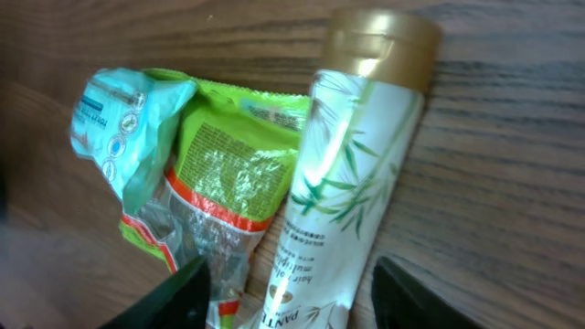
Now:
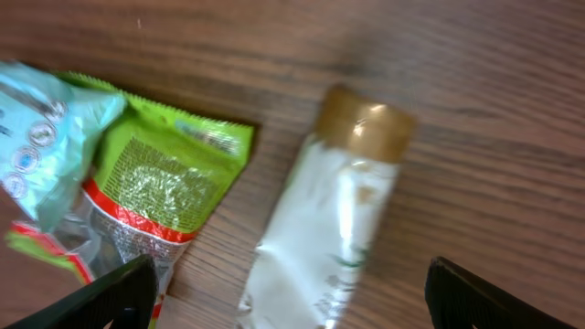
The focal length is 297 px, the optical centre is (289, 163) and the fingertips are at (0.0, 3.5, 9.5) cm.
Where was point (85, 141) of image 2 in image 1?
[160, 126]
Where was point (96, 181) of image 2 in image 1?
[175, 168]
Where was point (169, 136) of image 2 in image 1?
[237, 119]
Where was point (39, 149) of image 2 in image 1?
[126, 136]
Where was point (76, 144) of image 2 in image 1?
[152, 130]
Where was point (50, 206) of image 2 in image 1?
[134, 189]
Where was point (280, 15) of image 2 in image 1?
out of view
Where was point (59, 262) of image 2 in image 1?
[154, 252]
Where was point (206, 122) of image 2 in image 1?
[267, 95]
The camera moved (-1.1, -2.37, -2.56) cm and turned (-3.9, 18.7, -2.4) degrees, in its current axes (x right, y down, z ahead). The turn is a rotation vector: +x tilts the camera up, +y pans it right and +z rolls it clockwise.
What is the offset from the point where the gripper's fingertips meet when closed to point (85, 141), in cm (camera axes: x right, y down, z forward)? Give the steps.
In image 1: (160, 126)
Lens distortion: small
Without the rotation = (160, 126) rotated by (3.9, -18.7, 2.4) degrees = (20, 85)
Shift in x = 20 - 85 = -65 px
Pixels from centre = 20 - 289 = -269 px
Depth = (focal length × move right - pixels from centre × move ahead) / shift = (297 × (-1.1) - (-269) × (-2.56)) / (-65) = (-326.7 - 688.64) / (-65) = -1015.34 / (-65) = 15.6 cm
Right of the camera = (x - centre x) × depth / focal length = (85 - 289) × 15.6 / 297 = -10.7 cm
Down from the camera = (y - centre y) × depth / focal length = (141 - 163) × 15.6 / 297 = -1.2 cm
Offset = (right, down, depth) - fingertips = (-10.7, -1.2, 15.6) - (0.0, 3.5, 9.5) = (-10.7, -4.7, 6.1) cm
Is that point where the fingertips would close? no
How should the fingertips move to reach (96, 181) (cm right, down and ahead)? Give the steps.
In image 1: (175, 168)
Lens distortion: small
Without the rotation = (175, 168) rotated by (3.9, -18.7, 2.4) degrees = (42, 138)
Shift in x = 42 - 96 = -54 px
Pixels from centre = 42 - 289 = -247 px
Depth = (focal length × move right - pixels from centre × move ahead) / shift = (297 × (-1.1) - (-247) × (-2.56)) / (-54) = (-326.7 - 632.32) / (-54) = -959.02 / (-54) = 17.8 cm
Right of the camera = (x - centre x) × depth / focal length = (96 - 289) × 17.8 / 297 = -11.6 cm
Down from the camera = (y - centre y) × depth / focal length = (181 - 163) × 17.8 / 297 = 1.1 cm
Offset = (right, down, depth) - fingertips = (-11.6, 1.1, 17.8) - (0.0, 3.5, 9.5) = (-11.6, -2.4, 8.3) cm
Is that point where the fingertips would close? no
